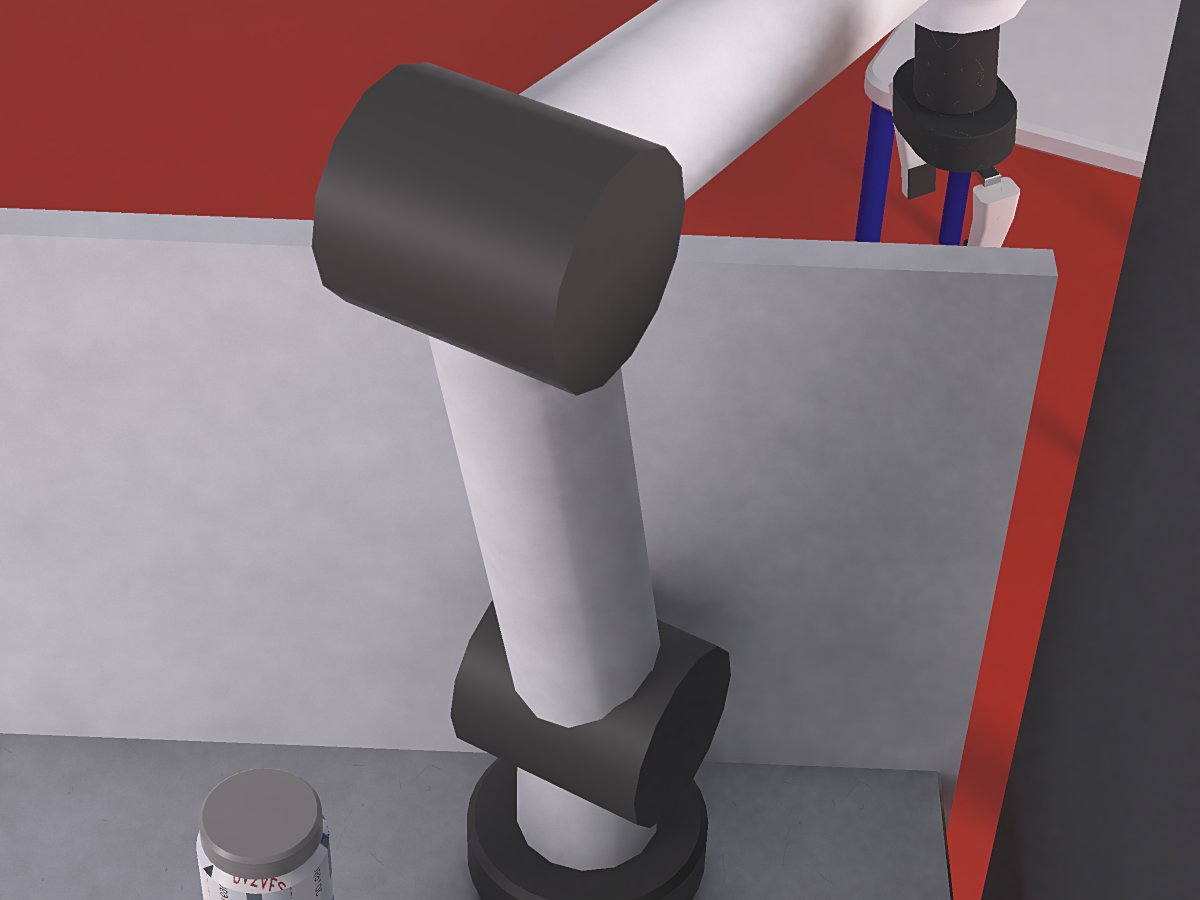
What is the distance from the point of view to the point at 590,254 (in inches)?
31.29

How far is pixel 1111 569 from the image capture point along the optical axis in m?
1.040

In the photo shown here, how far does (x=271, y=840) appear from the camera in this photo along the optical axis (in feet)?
3.363

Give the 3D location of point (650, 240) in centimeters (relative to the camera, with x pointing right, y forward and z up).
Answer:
(1.9, 83.7, 7.7)

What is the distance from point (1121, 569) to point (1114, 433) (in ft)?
0.216

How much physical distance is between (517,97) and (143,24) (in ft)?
8.473

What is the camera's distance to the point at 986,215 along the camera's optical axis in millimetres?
1280

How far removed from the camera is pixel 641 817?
108.3 centimetres

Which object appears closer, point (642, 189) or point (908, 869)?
point (642, 189)

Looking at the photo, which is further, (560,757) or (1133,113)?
(1133,113)

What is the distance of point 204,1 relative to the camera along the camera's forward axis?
10.976ft

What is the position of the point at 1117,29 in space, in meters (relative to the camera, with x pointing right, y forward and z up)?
(0.560, 2.469, 0.455)

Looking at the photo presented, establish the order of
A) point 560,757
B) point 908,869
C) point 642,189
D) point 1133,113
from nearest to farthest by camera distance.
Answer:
point 642,189 < point 560,757 < point 908,869 < point 1133,113

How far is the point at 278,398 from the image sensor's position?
1.085 m

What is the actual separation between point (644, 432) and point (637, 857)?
22.3 centimetres

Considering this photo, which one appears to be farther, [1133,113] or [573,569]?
[1133,113]

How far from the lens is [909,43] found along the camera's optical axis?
7.993ft

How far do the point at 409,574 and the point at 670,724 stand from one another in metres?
0.171

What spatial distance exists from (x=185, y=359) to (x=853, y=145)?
7.025 feet

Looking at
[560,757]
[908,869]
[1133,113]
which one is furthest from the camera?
[1133,113]

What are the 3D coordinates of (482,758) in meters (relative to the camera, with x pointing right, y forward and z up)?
(-0.064, 1.246, -0.168)

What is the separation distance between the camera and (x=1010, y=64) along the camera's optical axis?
2.410m

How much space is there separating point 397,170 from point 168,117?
2.391 m
